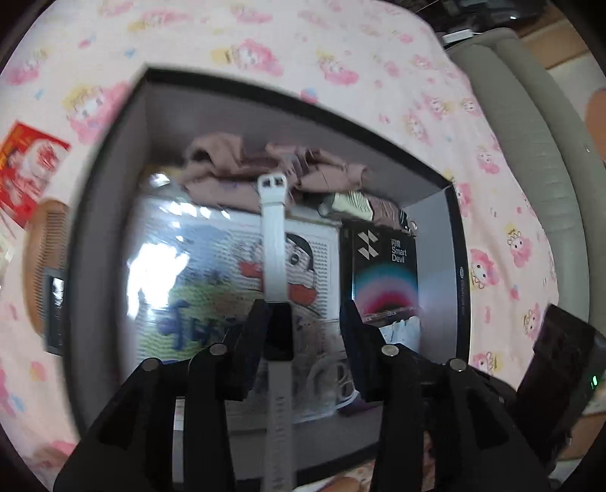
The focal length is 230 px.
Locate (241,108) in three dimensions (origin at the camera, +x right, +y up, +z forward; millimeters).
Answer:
(-34, 78, 112)

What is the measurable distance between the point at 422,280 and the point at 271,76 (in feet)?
0.997

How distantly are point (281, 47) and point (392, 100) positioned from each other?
217mm

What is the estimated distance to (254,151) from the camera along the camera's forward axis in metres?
0.148

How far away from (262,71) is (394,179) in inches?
8.09

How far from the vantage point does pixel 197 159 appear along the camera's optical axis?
14.5 cm

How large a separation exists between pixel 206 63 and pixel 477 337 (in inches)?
22.47

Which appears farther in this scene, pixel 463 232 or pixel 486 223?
pixel 486 223

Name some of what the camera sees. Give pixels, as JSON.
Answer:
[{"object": "wooden comb", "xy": [45, 265]}, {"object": "red packet", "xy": [30, 170]}, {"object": "white-strapped watch", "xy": [273, 242]}]

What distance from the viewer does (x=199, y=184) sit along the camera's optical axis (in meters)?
0.146

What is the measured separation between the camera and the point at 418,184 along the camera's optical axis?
0.187 m

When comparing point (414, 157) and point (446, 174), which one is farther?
point (446, 174)

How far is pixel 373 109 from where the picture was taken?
0.304 metres

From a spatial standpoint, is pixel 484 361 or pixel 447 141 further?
pixel 447 141

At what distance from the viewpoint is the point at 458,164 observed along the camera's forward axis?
38.9 cm

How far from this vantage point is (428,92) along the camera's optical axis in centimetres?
42.0

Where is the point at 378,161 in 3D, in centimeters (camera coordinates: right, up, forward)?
(5.7, 6.4, 15.9)

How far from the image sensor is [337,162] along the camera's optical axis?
0.160 metres
